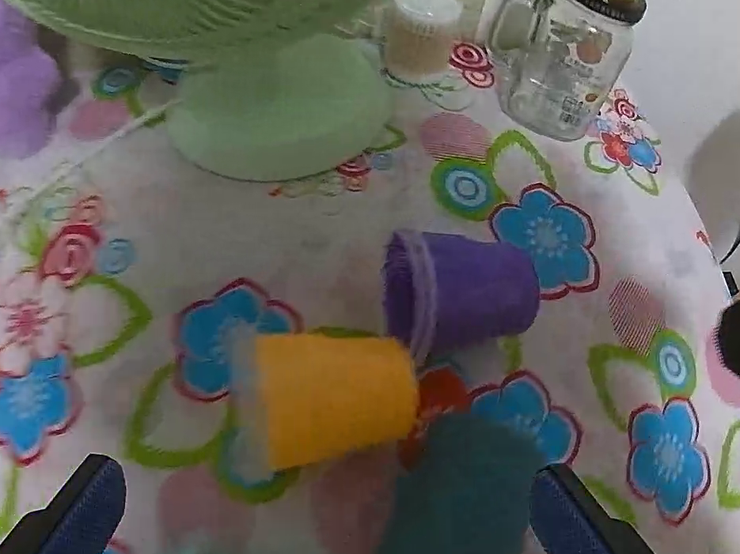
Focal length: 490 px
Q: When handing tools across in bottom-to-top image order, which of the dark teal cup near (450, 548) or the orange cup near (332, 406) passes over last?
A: The orange cup
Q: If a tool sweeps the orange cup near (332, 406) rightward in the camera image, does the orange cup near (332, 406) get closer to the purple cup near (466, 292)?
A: Yes
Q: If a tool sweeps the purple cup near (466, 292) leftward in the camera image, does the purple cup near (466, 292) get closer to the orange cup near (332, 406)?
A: Yes
